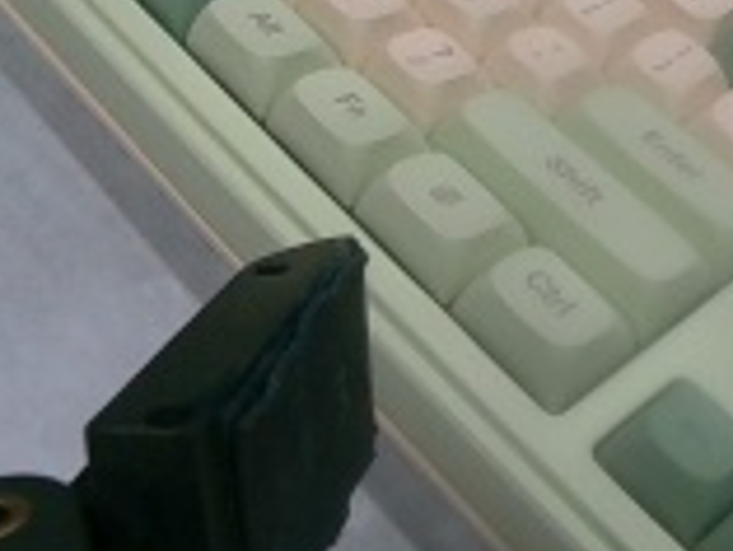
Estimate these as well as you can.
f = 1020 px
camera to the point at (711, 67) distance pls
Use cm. about 17.9 cm
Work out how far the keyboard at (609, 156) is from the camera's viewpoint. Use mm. about 167 mm
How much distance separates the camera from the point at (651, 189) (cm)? about 16.2 cm
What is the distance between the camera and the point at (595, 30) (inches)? about 7.3 in
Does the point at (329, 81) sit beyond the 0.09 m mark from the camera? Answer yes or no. yes
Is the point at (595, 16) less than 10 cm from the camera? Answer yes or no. no
